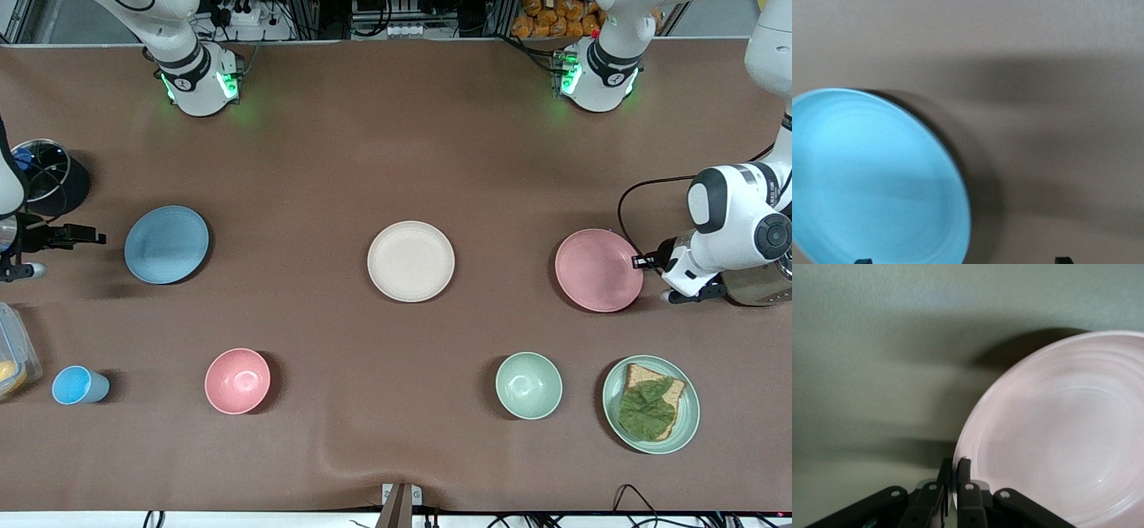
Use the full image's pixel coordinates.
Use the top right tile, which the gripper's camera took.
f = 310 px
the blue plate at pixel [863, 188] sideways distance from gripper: Left: 3.9 in.
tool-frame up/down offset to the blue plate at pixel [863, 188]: Up: 0.4 in.
